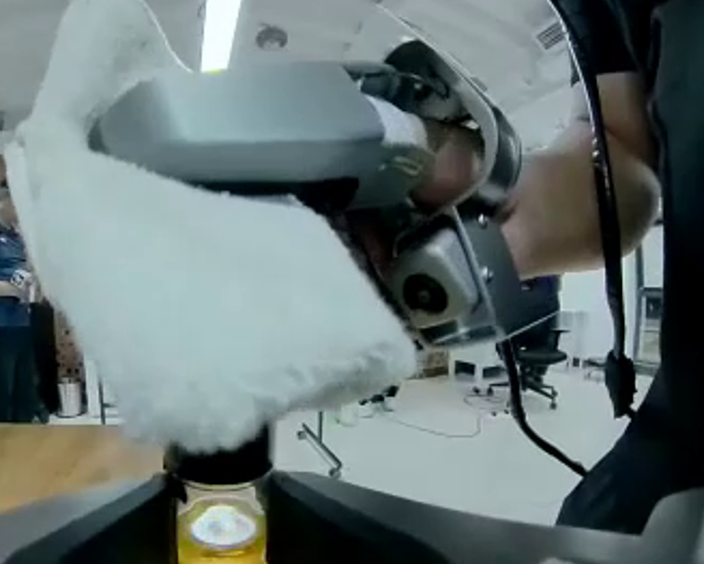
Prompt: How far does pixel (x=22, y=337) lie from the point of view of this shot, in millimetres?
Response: Looks like 1109 millimetres.

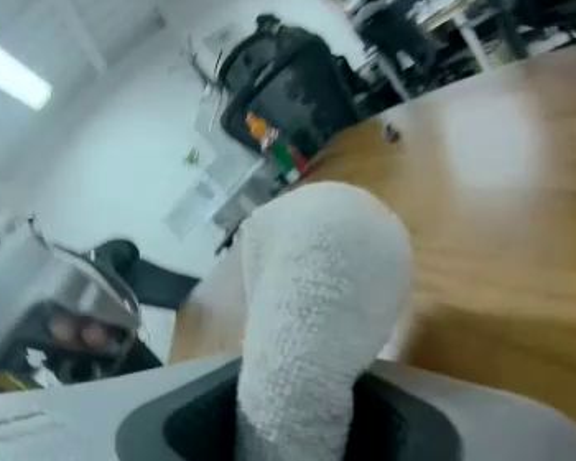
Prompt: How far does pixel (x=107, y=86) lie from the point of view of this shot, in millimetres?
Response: Looks like 2211 millimetres.

